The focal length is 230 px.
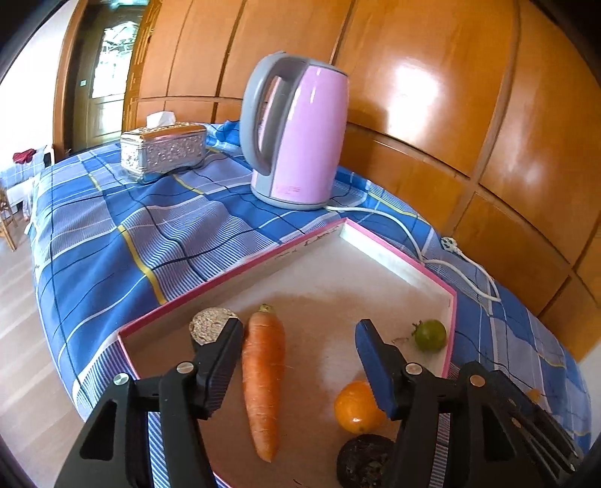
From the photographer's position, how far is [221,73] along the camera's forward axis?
0.53 meters

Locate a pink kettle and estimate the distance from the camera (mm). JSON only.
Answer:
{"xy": [301, 131], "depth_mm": 293}

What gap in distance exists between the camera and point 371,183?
0.47m

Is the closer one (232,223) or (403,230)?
(232,223)

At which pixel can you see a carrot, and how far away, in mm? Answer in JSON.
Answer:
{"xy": [263, 375], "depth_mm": 123}

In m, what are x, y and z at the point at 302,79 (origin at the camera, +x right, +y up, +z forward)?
(0.006, 0.253, 0.247)

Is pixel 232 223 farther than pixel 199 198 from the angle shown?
No

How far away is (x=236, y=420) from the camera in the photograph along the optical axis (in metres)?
0.12

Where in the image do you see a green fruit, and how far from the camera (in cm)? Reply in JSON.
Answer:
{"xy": [430, 334], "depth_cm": 18.1}

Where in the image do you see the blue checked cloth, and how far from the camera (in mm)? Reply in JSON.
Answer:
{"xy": [132, 225], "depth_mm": 225}

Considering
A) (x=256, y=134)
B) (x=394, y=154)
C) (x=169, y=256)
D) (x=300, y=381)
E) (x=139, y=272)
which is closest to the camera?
(x=300, y=381)

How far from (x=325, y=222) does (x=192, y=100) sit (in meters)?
0.75

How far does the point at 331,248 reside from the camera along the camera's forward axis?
0.974 feet

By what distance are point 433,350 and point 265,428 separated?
162 millimetres

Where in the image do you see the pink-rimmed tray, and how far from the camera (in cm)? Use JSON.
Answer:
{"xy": [240, 268], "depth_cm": 18.5}

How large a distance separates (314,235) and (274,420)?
0.20 meters

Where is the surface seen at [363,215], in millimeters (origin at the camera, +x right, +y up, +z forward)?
(122, 87, 419)

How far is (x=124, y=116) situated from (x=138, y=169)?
5.033ft

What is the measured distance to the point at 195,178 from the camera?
0.40 m

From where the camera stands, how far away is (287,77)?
0.24m

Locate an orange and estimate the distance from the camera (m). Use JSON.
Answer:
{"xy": [355, 407], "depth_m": 0.115}

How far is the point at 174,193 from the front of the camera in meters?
0.34

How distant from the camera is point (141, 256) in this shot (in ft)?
0.67
